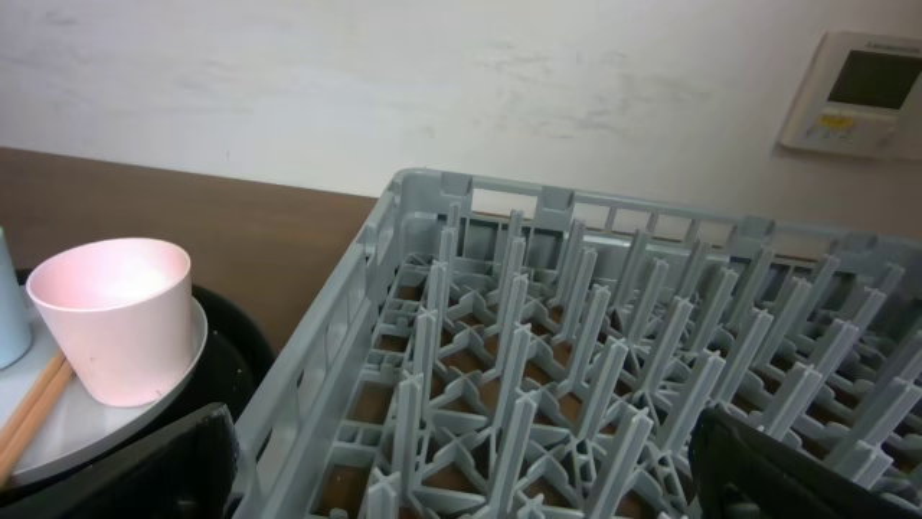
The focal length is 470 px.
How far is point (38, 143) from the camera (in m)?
0.632
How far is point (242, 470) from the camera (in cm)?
16.6
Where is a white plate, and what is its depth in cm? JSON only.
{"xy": [88, 426], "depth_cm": 27.3}
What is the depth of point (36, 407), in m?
0.257
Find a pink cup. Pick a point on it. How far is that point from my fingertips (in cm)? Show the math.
Where the fingertips would meet: at (456, 430), depth ≈ 9.5 cm
Pink cup: at (110, 290), depth ≈ 28.7 cm
Forward = object depth − fingertip depth = 28.7 − 9.5 = 19.2 cm
Right of the fingertips ≈ -21.4 cm
Down from the fingertips ≈ -1.5 cm
Total distance = √(forward² + right² + down²) = √(19.2² + (-21.4)² + (-1.5)²) = 28.8 cm
